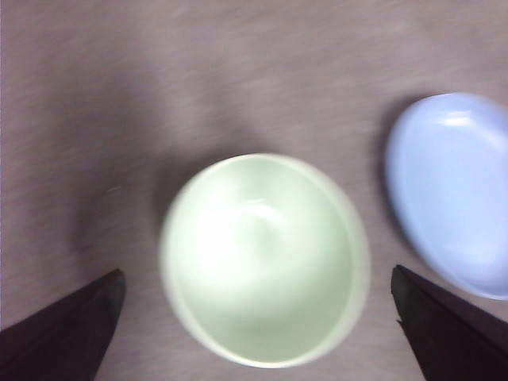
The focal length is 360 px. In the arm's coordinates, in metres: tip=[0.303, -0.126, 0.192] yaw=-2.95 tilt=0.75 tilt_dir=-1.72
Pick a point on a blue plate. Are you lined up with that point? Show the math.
Blue plate: at (447, 154)
Where the gripper would land if lowered vertically: (203, 299)
Offset right in the image ≈ 0.243 m
Offset up in the image ≈ 0.144 m
Image right, in the arm's axes = (cos(yaw), sin(yaw)) = (cos(-2.95), sin(-2.95)) = (-0.982, -0.190)
Image up, in the arm's axes = (-sin(yaw), cos(yaw)) = (0.190, -0.982)
Move = offset right × image right + offset up × image up = 0.243 × (-0.982, -0.190) + 0.144 × (0.190, -0.982) = (-0.211, -0.188) m
New position = tip + move = (0.303, -0.126) + (-0.211, -0.188) = (0.092, -0.314) m
Distance to move = √((-0.211)² + (-0.188)²) = 0.283 m
Lined up (within 0.02 m)? 0.283 ≥ 0.02, so no
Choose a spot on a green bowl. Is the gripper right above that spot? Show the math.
Green bowl: at (265, 267)
Where the gripper would land if lowered vertically: (203, 299)
Offset right in the image ≈ 0.051 m
Offset up in the image ≈ 0.025 m
Image right, in the arm's axes = (cos(yaw), sin(yaw)) = (cos(-2.95), sin(-2.95)) = (-0.982, -0.190)
Image up, in the arm's axes = (-sin(yaw), cos(yaw)) = (0.190, -0.982)
Move = offset right × image right + offset up × image up = 0.051 × (-0.982, -0.190) + 0.025 × (0.190, -0.982) = (-0.045, -0.034) m
New position = tip + move = (0.303, -0.126) + (-0.045, -0.034) = (0.258, -0.160) m
Distance to move = √((-0.045)² + (-0.034)²) = 0.056 m
Lined up (within 0.02 m)? 0.056 ≥ 0.02, so no
